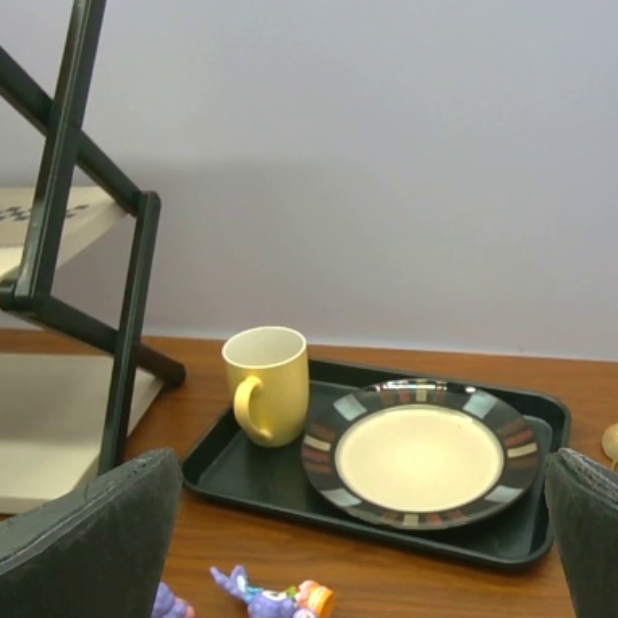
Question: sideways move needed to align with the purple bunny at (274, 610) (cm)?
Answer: Compared with the fingertips, the purple bunny at (274, 610) sits off to the side by 6.2 cm to the left.

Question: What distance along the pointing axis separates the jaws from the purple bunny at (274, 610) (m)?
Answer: The fingertips would draw level with the purple bunny at (274, 610) after a forward move of 0.081 m.

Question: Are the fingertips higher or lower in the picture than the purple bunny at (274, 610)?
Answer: The fingertips are higher in the picture.

